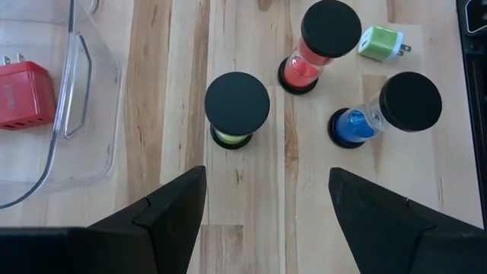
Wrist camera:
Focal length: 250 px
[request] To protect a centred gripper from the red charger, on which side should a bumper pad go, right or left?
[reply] left
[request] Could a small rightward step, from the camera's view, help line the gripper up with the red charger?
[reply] no
